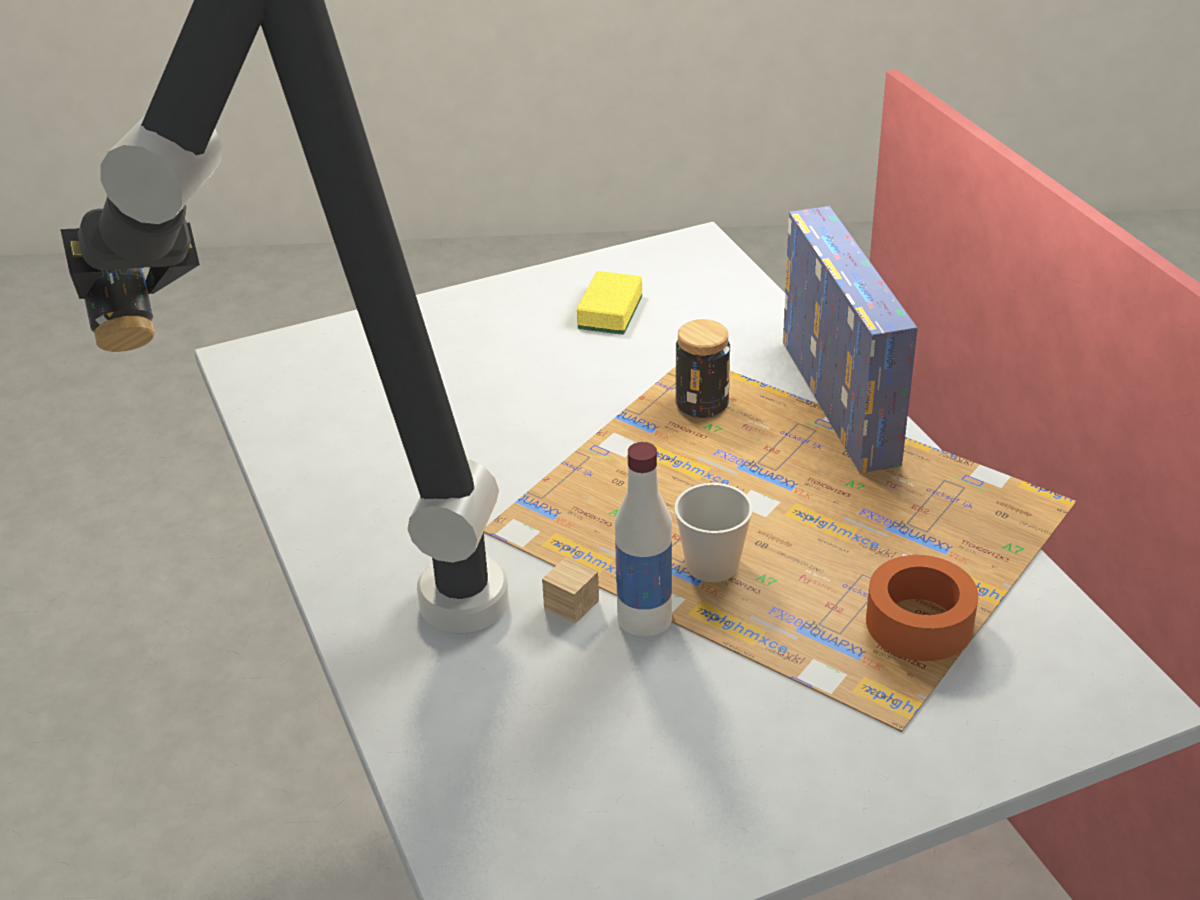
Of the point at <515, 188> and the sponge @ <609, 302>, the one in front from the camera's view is the sponge @ <609, 302>.
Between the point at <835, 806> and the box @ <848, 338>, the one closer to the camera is the point at <835, 806>.
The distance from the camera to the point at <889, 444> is 191 cm.
